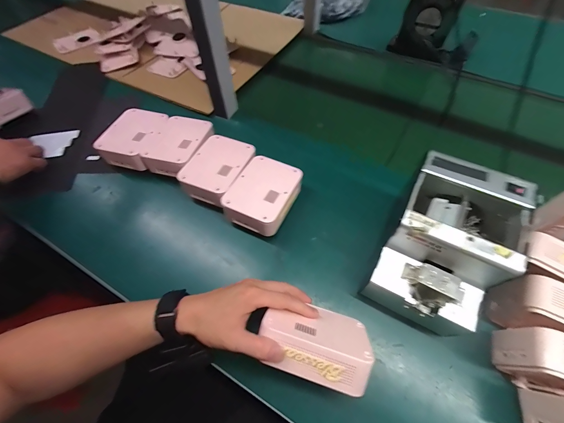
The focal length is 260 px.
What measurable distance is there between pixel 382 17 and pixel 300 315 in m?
1.14

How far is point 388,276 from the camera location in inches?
13.23

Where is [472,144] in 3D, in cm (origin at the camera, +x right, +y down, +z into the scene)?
(41.2, -14.6, 56.8)

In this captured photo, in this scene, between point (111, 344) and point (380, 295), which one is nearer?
point (111, 344)

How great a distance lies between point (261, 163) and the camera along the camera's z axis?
1.561ft

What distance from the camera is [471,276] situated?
1.070 ft

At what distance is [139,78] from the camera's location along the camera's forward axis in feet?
2.44

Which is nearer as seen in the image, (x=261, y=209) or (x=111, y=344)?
(x=111, y=344)

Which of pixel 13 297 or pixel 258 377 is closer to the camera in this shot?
pixel 258 377

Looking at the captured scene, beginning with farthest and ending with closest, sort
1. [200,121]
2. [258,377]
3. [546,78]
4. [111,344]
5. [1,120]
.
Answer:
[546,78] → [1,120] → [200,121] → [258,377] → [111,344]

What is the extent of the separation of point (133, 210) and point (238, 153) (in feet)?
0.91

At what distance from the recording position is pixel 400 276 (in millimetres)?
334

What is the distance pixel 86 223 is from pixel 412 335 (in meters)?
0.64

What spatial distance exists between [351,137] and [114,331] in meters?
0.53

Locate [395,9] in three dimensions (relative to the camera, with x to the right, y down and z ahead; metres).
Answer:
(0.430, -0.764, 0.987)

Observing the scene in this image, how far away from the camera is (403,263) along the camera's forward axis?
33.9 centimetres

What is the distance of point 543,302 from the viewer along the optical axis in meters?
0.29

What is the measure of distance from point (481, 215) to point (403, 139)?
27.0 cm

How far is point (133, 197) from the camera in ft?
1.85

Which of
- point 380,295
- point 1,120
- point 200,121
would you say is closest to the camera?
point 380,295

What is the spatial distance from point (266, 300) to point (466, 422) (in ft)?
0.93

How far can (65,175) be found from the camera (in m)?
0.53

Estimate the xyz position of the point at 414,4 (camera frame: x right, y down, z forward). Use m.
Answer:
(0.331, -0.517, 0.654)
